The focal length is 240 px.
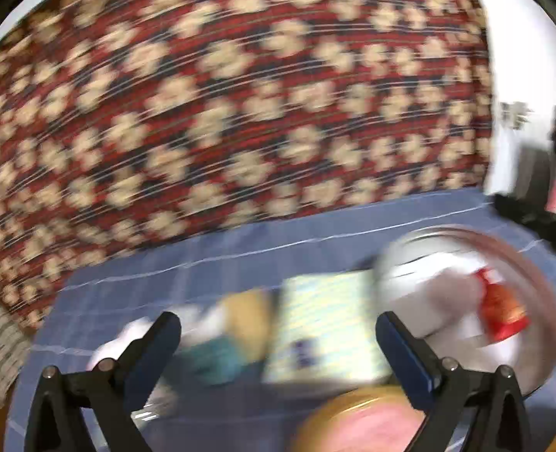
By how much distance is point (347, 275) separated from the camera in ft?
0.822

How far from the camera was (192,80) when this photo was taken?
0.318m

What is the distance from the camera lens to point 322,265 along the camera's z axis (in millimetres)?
359

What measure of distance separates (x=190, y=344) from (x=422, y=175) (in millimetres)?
607

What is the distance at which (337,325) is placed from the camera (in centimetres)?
19.7

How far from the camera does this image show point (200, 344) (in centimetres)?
21.6

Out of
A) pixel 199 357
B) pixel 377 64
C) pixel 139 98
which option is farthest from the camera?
pixel 377 64

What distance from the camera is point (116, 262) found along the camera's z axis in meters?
0.452

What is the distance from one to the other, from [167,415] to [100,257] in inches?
17.87

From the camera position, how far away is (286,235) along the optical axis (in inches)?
17.50

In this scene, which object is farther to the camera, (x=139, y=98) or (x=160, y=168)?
(x=160, y=168)

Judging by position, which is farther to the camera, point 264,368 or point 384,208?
point 384,208

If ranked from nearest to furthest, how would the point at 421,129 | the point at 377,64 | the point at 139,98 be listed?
the point at 139,98 < the point at 377,64 < the point at 421,129

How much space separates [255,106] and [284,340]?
1.168ft

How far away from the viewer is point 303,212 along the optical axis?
513 mm

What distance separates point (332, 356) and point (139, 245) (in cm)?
45.8

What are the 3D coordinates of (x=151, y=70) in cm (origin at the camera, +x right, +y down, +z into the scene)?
(-20.8, -26.5, 29.1)

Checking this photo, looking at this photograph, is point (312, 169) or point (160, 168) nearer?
point (160, 168)

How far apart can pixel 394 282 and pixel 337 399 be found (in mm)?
187

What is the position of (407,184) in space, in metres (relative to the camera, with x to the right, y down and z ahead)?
(0.321, -0.110, 0.521)

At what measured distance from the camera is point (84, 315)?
1.009ft

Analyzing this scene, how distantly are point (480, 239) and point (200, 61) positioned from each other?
52.2 centimetres

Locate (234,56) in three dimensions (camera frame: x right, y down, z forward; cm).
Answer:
(-7.0, -28.1, 31.3)
